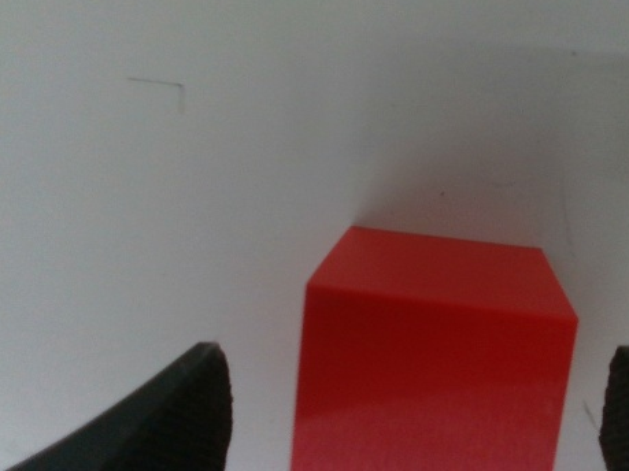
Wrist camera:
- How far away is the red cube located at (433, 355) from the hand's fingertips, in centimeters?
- 1.4 cm
